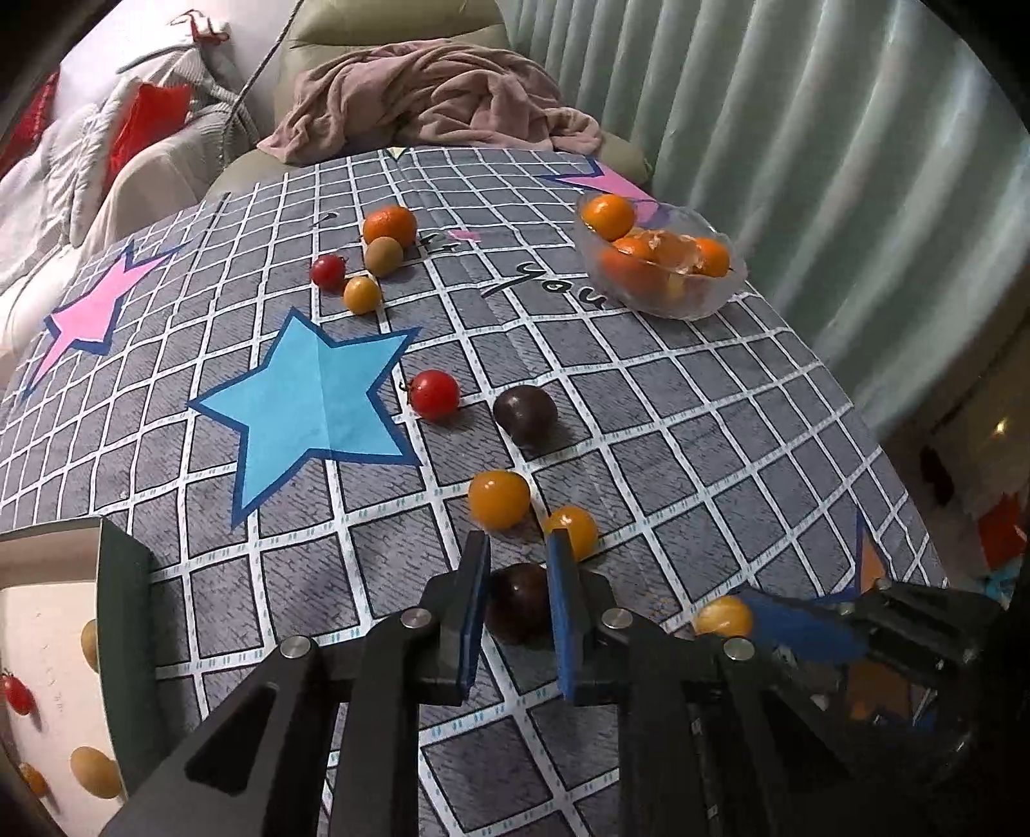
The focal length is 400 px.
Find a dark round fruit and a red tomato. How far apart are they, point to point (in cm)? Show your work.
Dark round fruit: pixel (523, 408), depth: about 16.1 cm
Red tomato: pixel (434, 393), depth: about 16.5 cm
Difference in the image plane: about 3.8 cm
Depth difference = 16.5 - 16.1 = 0.4 cm
Straight-line distance = sqrt(difference in the image plane^2 + depth difference^2) = sqrt(3.8^2 + 0.4^2) = 3.8 cm
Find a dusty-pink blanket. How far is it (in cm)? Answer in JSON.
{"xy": [423, 109], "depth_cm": 58.8}
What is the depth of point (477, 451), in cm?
17.0
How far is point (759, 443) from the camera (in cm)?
19.7
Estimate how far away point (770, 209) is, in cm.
52.0
